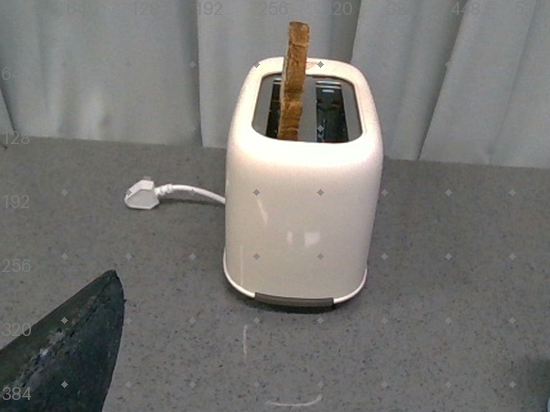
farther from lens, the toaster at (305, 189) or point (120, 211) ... point (120, 211)
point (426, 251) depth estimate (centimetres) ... 55.3
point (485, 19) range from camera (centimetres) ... 58.5
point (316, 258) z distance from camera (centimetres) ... 43.0
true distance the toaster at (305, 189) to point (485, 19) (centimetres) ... 35.7
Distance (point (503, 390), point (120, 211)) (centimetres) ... 42.9
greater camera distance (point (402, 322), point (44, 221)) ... point (44, 221)
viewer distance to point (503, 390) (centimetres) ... 41.0
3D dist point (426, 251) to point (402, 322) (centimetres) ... 11.3
